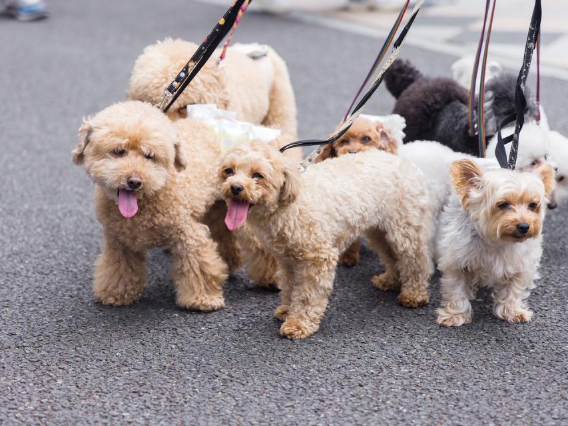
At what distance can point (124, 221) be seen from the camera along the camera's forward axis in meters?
3.30

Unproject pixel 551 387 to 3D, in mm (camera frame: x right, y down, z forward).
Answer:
(1096, 717, 2861)

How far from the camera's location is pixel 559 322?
335cm

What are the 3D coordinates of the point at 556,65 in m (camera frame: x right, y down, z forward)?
(2.78, -1.51, 7.11)

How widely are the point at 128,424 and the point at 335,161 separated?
61.2 inches

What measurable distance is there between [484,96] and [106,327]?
251 cm

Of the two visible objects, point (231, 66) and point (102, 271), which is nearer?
point (102, 271)

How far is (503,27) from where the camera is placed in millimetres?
8539

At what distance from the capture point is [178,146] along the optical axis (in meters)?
3.25

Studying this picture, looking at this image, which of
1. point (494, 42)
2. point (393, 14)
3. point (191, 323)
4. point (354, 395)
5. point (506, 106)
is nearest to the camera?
point (354, 395)

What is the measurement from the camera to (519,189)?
9.78 feet

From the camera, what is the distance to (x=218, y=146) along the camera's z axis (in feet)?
11.9

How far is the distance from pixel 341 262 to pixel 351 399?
4.11 ft

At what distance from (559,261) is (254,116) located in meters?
2.04

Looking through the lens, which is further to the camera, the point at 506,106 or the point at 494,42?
the point at 494,42

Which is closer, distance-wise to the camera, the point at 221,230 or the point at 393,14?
the point at 221,230

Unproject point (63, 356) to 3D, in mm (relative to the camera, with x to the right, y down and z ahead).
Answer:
(-1002, 652, 3132)

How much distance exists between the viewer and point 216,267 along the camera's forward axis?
3.50 metres

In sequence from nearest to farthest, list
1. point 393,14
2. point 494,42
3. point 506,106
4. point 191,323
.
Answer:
point 191,323, point 506,106, point 494,42, point 393,14

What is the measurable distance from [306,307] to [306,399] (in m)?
0.52

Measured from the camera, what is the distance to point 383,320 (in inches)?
134

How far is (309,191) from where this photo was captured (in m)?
3.15

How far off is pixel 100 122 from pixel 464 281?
1.87 meters
